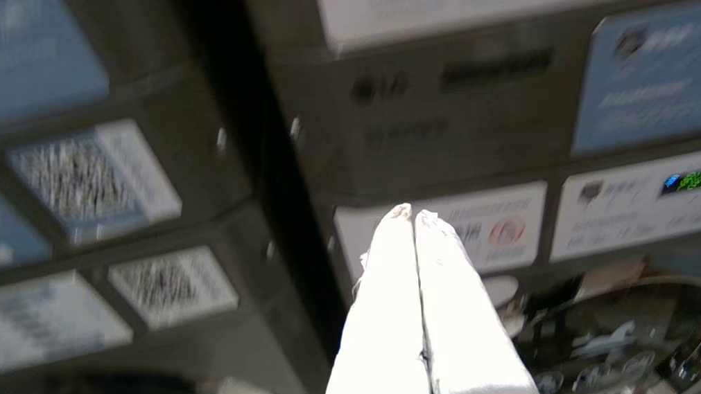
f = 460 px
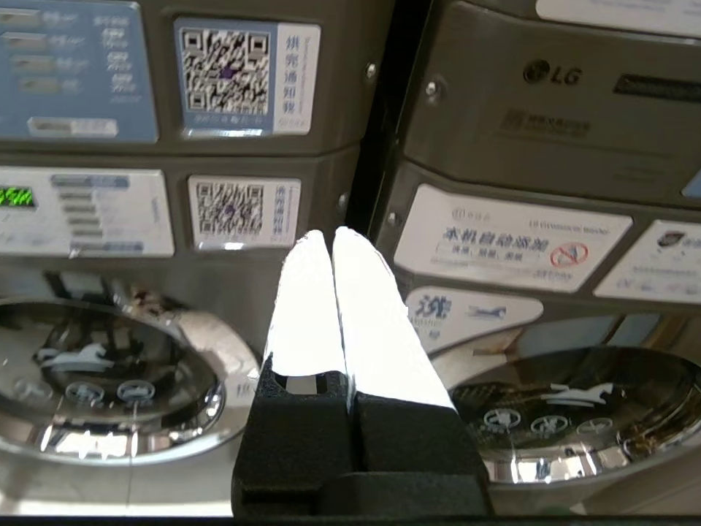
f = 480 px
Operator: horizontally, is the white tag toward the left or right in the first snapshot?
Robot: left
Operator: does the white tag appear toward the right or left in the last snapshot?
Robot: right
